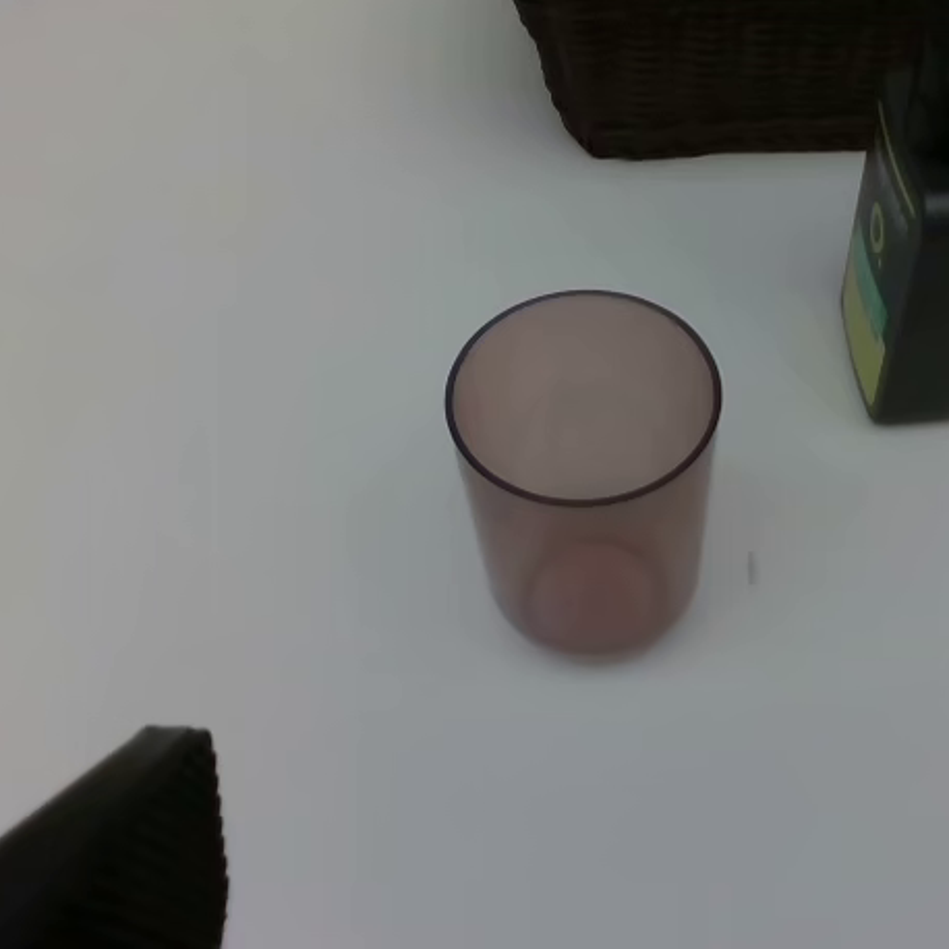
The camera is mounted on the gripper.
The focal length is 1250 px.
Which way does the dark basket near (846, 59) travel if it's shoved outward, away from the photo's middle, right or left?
Right.
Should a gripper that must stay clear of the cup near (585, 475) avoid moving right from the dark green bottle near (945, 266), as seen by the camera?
No.
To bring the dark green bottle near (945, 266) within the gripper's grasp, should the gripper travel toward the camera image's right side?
Yes.
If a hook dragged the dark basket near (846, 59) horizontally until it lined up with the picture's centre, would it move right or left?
Left.
